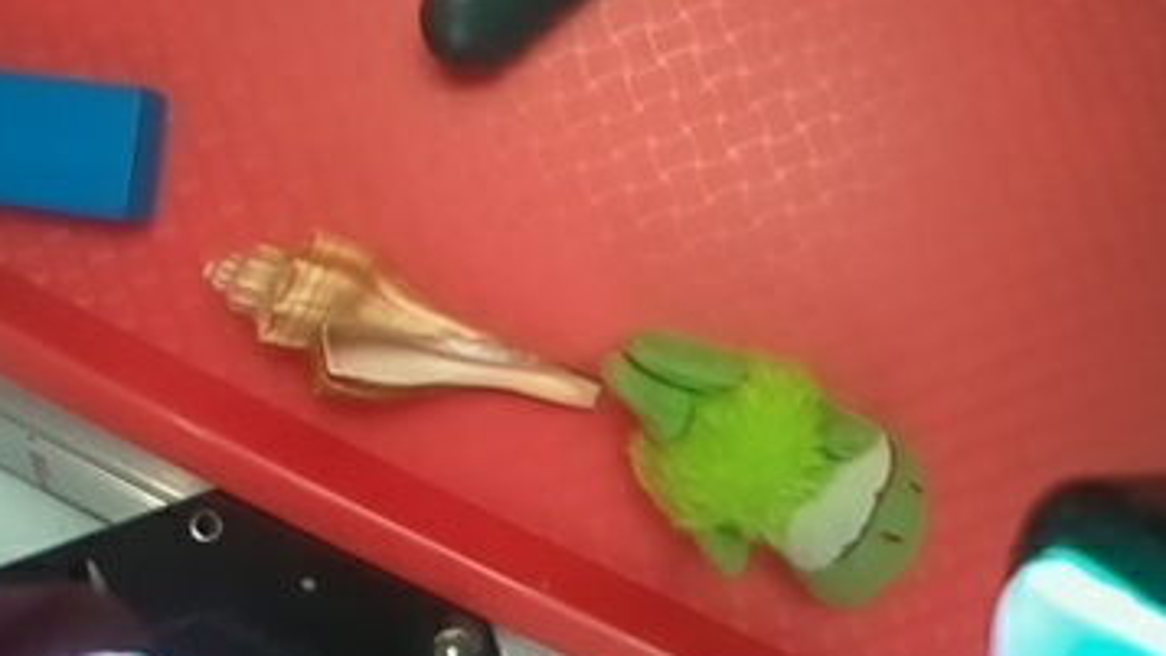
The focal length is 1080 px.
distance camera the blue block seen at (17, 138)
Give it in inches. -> 8.9 inches or so.
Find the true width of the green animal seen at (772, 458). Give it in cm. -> My estimate is 3.9 centimetres.
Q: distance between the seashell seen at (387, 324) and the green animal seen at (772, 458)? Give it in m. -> About 0.079 metres.
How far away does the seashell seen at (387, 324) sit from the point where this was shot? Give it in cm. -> I'd say 21.4 centimetres.
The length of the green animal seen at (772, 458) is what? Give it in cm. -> Maybe 7.0 centimetres.
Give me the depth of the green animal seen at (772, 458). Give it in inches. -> Somewhere near 7.9 inches.
